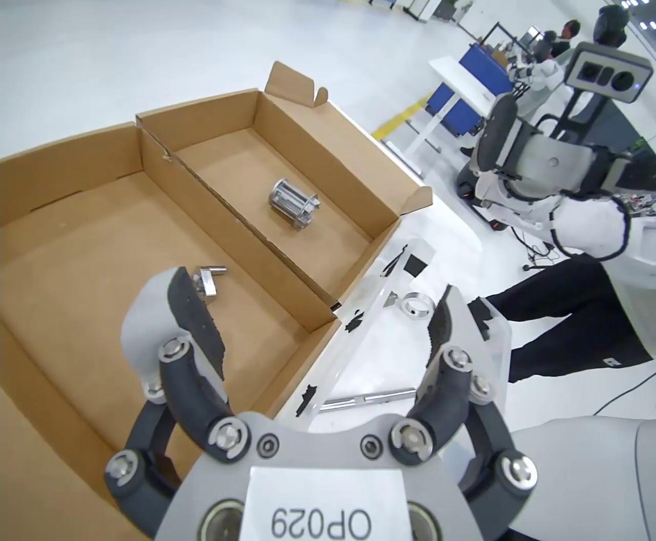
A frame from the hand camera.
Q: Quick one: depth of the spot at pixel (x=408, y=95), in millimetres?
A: 2726 millimetres
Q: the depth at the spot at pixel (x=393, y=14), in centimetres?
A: 403.2 centimetres
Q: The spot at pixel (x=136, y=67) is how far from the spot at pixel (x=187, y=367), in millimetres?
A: 1936 millimetres
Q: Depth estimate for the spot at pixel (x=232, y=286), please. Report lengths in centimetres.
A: 29.5 centimetres
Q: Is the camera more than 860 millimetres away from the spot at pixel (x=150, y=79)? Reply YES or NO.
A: YES
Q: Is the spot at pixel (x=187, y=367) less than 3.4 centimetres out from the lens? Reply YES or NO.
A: NO
